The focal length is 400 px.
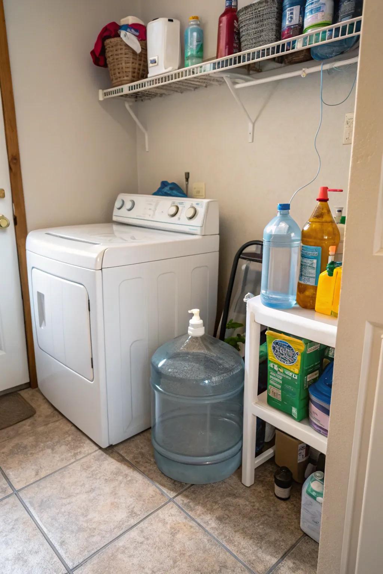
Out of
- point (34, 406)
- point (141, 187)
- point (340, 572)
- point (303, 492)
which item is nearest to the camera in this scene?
point (340, 572)

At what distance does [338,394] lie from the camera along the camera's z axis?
0.90m

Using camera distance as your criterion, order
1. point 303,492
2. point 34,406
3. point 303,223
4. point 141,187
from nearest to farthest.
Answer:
point 303,492 → point 303,223 → point 34,406 → point 141,187

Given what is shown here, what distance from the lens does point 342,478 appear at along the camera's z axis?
0.92 meters

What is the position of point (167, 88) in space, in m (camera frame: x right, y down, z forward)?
(-0.13, -1.05, 2.09)

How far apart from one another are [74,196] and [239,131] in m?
1.02

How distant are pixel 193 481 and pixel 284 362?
64 centimetres

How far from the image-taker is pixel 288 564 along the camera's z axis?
3.98 feet

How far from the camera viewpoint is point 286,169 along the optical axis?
178 cm

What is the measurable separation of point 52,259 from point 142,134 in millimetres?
1177

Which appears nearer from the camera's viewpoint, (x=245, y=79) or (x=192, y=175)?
(x=245, y=79)

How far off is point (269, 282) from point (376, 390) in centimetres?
58

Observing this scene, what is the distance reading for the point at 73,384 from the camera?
1.81m

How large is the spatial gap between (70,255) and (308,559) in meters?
1.36

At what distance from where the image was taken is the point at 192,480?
1.55 meters

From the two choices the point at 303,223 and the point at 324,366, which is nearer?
the point at 324,366

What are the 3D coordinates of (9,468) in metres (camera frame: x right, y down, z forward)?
(-0.76, 0.75, 1.64)

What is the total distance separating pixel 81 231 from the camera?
200 cm

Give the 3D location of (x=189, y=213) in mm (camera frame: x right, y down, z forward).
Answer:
(-8, -358, 1917)

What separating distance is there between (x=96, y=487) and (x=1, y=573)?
1.33 feet

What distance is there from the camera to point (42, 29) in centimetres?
203

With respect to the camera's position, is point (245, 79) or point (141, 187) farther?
point (141, 187)

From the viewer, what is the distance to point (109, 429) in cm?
171
